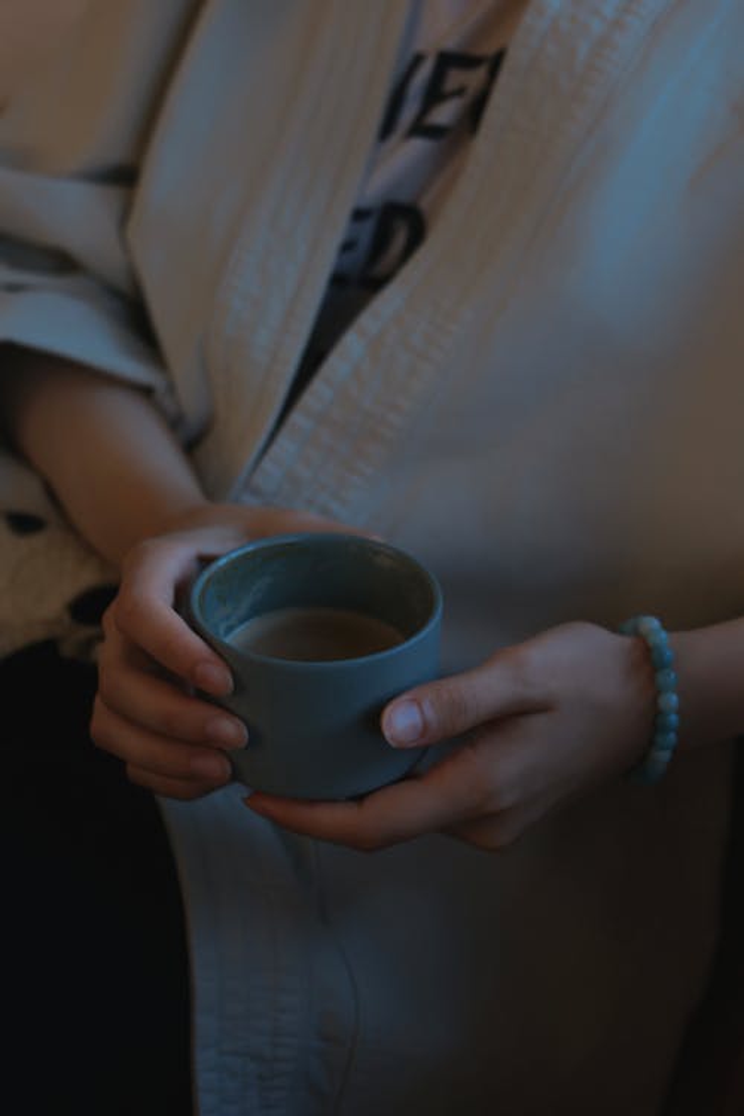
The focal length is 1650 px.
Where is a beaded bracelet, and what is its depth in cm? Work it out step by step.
Location: (662, 698)
Edges: (653, 616), (659, 778)
Apparent size = sqrt((659 - 653)^2 + (778 - 616)^2) = 162 px
Physical size ≈ 5.8 cm
Depth = focal length * physical size / apparent size = 1650 * 5.8 / 162 = 59.1 cm
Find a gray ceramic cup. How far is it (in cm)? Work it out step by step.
Location: (328, 692)
Edges: (316, 534), (325, 796)
Apparent size = sqrt((325 - 316)^2 + (796 - 534)^2) = 262 px
Physical size ≈ 8.5 cm
Depth = focal length * physical size / apparent size = 1650 * 8.5 / 262 = 53.5 cm
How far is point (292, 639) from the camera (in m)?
0.582
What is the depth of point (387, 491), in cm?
68.0
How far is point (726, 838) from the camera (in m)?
0.660
